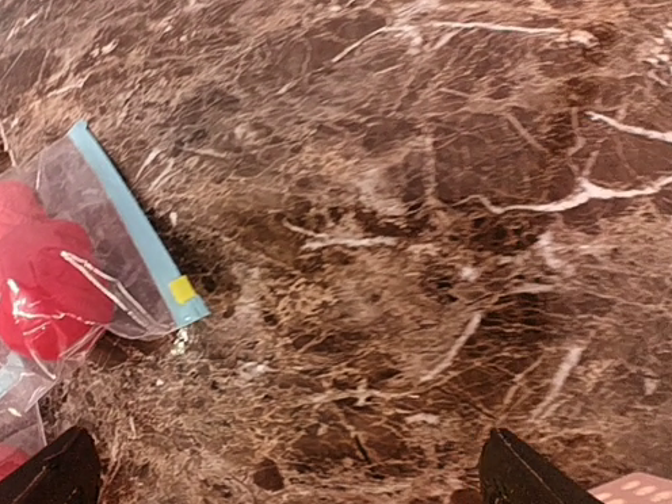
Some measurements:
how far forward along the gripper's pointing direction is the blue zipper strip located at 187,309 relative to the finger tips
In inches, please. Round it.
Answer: Around 5 in forward.
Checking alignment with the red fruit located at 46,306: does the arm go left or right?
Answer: Left!
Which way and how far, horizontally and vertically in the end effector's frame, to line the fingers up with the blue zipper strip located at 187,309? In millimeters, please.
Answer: It's 49 mm to the left and 43 mm down in the gripper's frame.
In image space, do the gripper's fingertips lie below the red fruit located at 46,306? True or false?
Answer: True.
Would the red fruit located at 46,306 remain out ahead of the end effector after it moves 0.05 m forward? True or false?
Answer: True.
